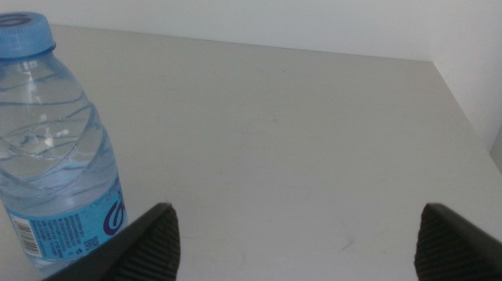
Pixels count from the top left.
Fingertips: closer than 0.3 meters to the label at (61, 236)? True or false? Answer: true
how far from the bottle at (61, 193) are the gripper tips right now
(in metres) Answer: 0.154 meters
